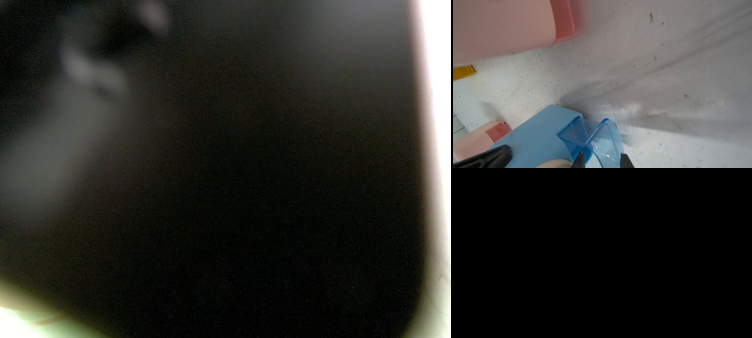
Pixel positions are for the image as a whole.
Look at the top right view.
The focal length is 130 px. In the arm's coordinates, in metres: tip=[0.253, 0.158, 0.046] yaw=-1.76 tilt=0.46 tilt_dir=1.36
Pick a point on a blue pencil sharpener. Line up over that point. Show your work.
Blue pencil sharpener: at (537, 138)
Spot straight below the gripper: (609, 149)
Offset right in the image ≈ -0.053 m
Offset up in the image ≈ 0.009 m
Image right, in the arm's axes = (cos(yaw), sin(yaw)) = (cos(-1.76), sin(-1.76)) = (-0.188, -0.982)
Image up, in the arm's axes = (-sin(yaw), cos(yaw)) = (0.982, -0.188)
Move = offset right × image right + offset up × image up = -0.053 × (-0.188, -0.982) + 0.009 × (0.982, -0.188) = (0.019, 0.050) m
New position = tip + move = (0.253, 0.158) + (0.019, 0.050) = (0.272, 0.208) m
Distance to move = √(0.019² + 0.050²) = 0.053 m
Lined up already (within 0.02 m)? 0.053 ≥ 0.02, so no
